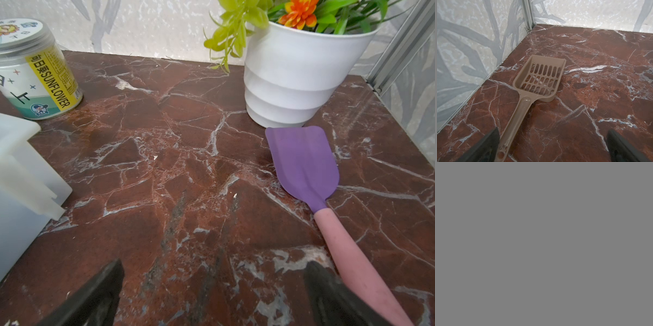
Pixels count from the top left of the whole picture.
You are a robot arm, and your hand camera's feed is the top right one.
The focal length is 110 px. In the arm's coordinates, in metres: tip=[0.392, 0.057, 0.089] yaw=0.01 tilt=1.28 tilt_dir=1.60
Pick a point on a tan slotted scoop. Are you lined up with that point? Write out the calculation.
Tan slotted scoop: pixel (540, 79)
Where the gripper would land, going straight down: (557, 157)
Error right in the image ≈ -0.031 m
Error up in the image ≈ 0.130 m
Image right, in the arm's axes = (cos(yaw), sin(yaw)) = (cos(0.01), sin(0.01)) = (1.000, 0.010)
Image up, in the arm's axes = (-sin(yaw), cos(yaw)) = (-0.010, 1.000)
Move = error right × image right + error up × image up = -0.031 × (1.000, 0.010) + 0.130 × (-0.010, 1.000) = (-0.032, 0.130) m
Target = tip + move = (0.392, 0.057) + (-0.032, 0.130) = (0.360, 0.187) m
Distance to move = √((-0.032)² + 0.130²) = 0.134 m
Lined up (within 0.02 m)? 0.134 ≥ 0.02, so no
